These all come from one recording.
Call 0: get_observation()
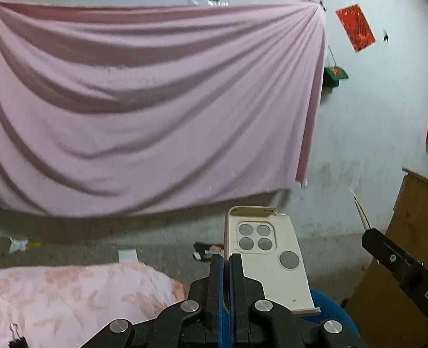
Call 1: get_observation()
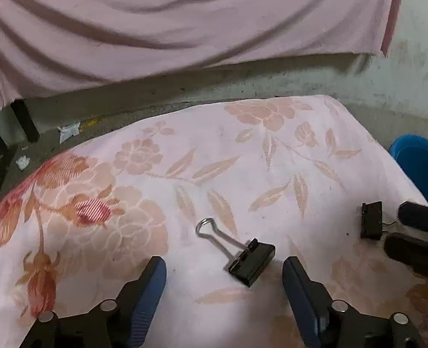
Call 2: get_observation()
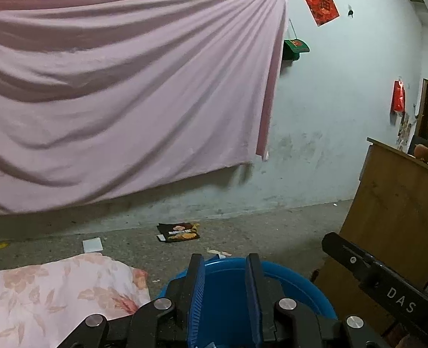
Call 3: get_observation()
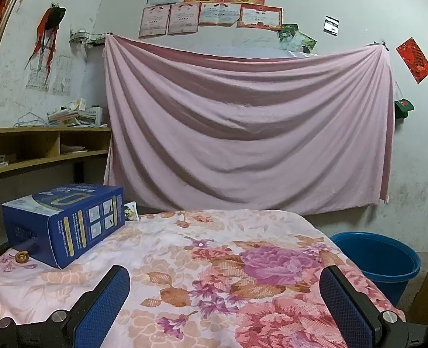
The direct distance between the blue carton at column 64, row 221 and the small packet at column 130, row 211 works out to 20.1 centimetres.
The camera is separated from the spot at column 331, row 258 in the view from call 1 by 11.1 centimetres.
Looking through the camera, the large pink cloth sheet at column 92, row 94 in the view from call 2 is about 76.8 centimetres away.
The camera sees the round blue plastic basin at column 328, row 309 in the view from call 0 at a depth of 29.5 centimetres.
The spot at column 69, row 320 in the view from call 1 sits 5.7 centimetres from the camera.
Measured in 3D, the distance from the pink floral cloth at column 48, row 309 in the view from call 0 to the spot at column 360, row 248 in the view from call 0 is 180.2 centimetres.
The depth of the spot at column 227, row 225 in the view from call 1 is 12.8 centimetres.
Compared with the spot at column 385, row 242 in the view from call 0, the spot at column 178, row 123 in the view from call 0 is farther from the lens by 83.1 centimetres.
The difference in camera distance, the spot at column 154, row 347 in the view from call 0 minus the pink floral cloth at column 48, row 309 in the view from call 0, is -13.1 centimetres.
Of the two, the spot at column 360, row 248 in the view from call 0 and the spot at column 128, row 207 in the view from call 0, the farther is the spot at column 360, row 248 in the view from call 0.
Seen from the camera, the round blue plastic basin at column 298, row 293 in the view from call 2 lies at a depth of 31.3 centimetres.
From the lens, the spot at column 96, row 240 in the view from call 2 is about 96.5 centimetres away.
